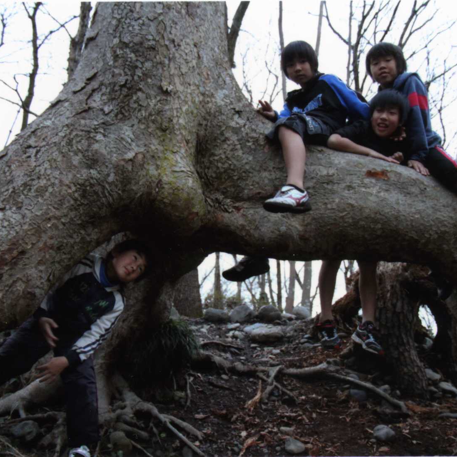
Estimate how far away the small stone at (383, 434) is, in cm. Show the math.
Endpoints: (372, 433), (395, 433)
Physical size ≈ 19.7 cm
Size in pixels = 395 - 372 = 23 px
Focal length ≈ 490 px
Depth = focal length * physical size / size in pixels = 490 * 19.7 / 23 = 419.7 cm
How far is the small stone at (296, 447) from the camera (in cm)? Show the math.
Endpoints: (284, 446), (305, 446)
Physical size ≈ 17.0 cm
Size in pixels = 305 - 284 = 21 px
Depth = focal length * physical size / size in pixels = 490 * 17.0 / 21 = 396.7 cm
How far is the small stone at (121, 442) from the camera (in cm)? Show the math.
Endpoints: (111, 432), (129, 454)
Physical size ≈ 21.0 cm
Size in pixels = sqrt((129 - 111)^2 + (454 - 432)^2) = 28 px
Depth = focal length * physical size / size in pixels = 490 * 21.0 / 28 = 367.5 cm
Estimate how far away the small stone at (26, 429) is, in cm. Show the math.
Endpoints: (9, 431), (40, 431)
Physical size ≈ 22.8 cm
Size in pixels = 40 - 9 = 31 px
Depth = focal length * physical size / size in pixels = 490 * 22.8 / 31 = 360.4 cm
